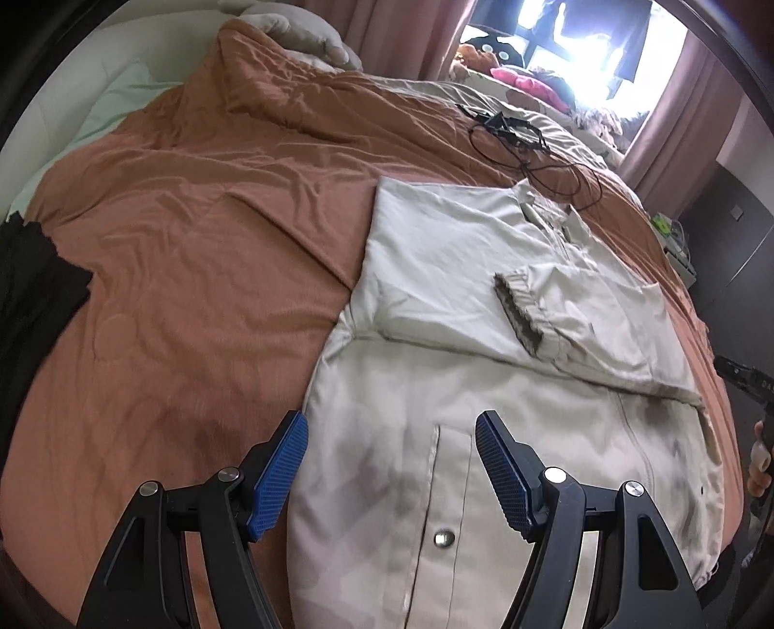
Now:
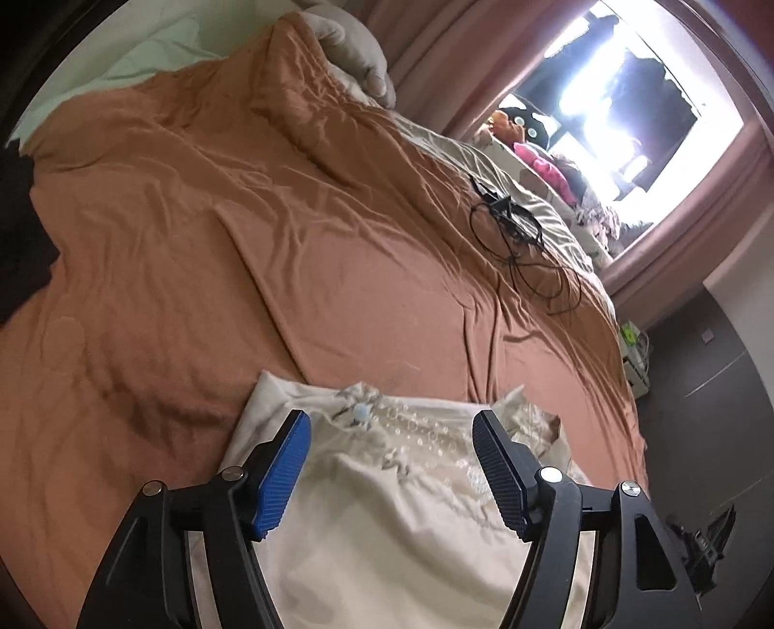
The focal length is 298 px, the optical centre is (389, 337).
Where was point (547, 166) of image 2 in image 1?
[529, 81]
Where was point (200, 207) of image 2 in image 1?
[215, 195]
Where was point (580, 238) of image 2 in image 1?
[585, 141]
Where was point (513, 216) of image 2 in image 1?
[511, 128]
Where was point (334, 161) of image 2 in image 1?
[325, 125]
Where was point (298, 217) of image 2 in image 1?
[308, 176]
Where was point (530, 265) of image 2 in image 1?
[543, 169]
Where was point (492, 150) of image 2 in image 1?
[471, 81]
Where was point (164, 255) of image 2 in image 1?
[194, 238]
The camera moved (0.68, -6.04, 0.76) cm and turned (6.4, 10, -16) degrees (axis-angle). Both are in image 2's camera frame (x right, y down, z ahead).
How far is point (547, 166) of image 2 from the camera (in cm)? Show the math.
In image 1: (529, 81)
Lens distortion: too large to triangulate
Depth ≈ 128.7 cm
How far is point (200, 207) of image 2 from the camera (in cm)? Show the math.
In image 1: (215, 195)
Lens distortion: too large to triangulate
Depth ≈ 29.9 cm
